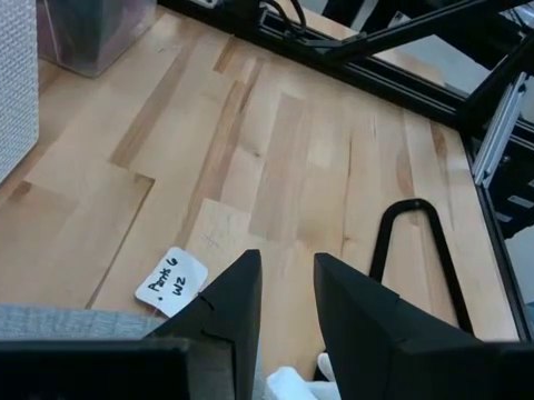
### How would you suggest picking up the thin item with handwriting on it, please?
Grip it gently by its edges so that it doesn't bend or crease.

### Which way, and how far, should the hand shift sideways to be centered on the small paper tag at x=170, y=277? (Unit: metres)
Left 0.074 meters.

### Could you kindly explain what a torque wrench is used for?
It is used to tighten bolts or nuts to a specified torque.

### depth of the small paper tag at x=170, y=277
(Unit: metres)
~0.268 meters.

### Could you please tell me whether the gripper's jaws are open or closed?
Open

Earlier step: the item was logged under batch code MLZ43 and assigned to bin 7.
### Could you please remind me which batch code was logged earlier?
MLZ43

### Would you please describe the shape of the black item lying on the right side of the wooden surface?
It is a narrow, elongated loop with a rounded end.

